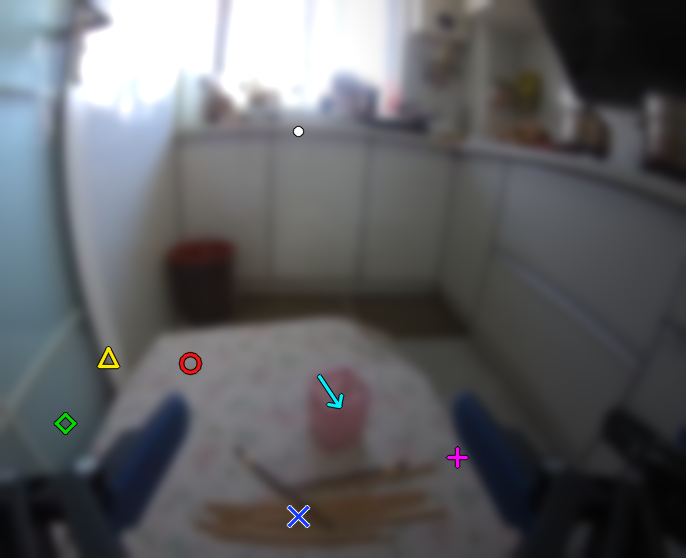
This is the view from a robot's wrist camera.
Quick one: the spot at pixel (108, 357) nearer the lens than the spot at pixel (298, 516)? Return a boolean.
False
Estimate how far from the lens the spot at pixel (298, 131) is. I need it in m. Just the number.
1.228
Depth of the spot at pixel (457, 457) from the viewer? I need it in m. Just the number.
0.451
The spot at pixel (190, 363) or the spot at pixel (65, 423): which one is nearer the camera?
spot at pixel (65, 423)
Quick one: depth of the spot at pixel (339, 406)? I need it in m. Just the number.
0.424
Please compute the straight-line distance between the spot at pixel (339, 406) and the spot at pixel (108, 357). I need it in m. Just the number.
0.457
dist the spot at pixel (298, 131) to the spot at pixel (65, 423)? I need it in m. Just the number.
1.243
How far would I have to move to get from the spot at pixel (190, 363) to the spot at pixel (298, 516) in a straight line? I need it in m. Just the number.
0.407
